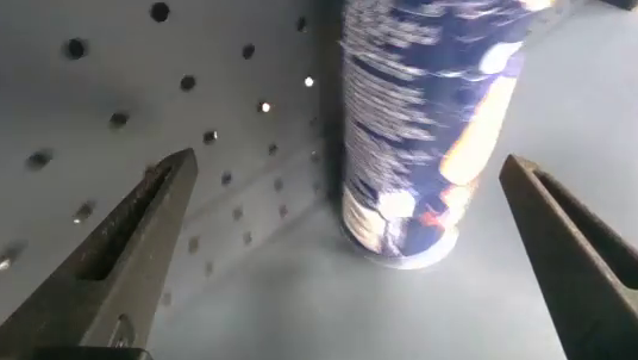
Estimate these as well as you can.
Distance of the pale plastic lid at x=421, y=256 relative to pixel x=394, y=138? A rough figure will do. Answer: approx. 3 inches
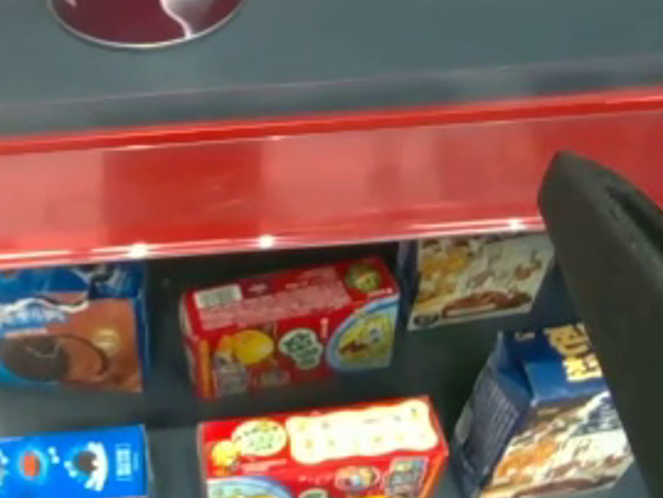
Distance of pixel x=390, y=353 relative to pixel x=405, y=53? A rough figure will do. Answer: approx. 17 inches
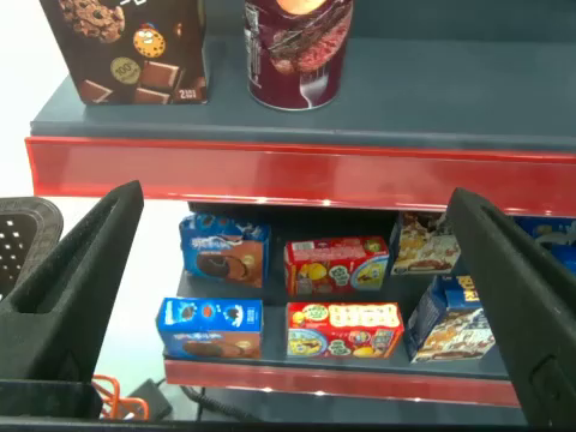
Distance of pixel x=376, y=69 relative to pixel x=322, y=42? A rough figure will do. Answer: approx. 3 inches
